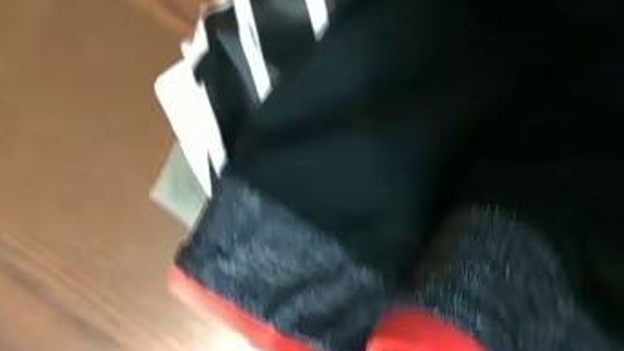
Query: Tell me if the surface at (15, 95) is farther away than the surface at (592, 142).
Result: Yes.
Query: Depth reading at the surface at (462, 286)?
Result: 15.6 centimeters.
Query: Please tell me the depth of the surface at (513, 340) as seen from the camera.
Result: 16.3 centimeters.
